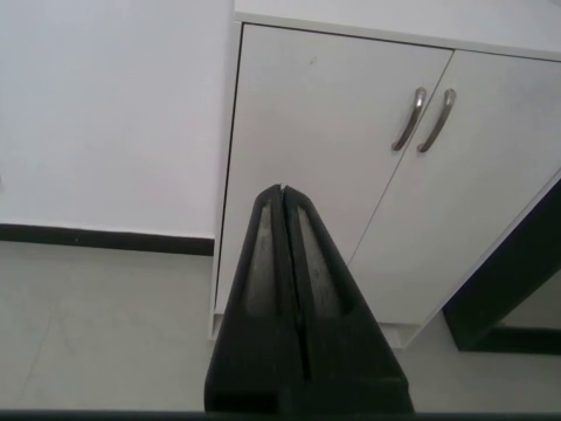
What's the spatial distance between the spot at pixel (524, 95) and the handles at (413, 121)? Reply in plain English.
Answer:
The distance from the spot at pixel (524, 95) to the handles at (413, 121) is 14.1 centimeters.
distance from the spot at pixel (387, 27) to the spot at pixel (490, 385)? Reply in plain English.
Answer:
In the real scene, the spot at pixel (387, 27) and the spot at pixel (490, 385) are separated by 94.0 centimeters, point to point.
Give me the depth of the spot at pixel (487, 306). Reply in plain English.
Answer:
As far as I can tell, the spot at pixel (487, 306) is 92.8 centimeters from the camera.
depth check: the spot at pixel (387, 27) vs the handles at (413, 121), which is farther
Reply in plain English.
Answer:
Of the pair the spot at pixel (387, 27) and the handles at (413, 121), the one farther out is the handles at (413, 121).
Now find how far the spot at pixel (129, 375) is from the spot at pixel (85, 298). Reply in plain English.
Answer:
A straight line from the spot at pixel (85, 298) to the spot at pixel (129, 375) would be 23.2 centimeters long.
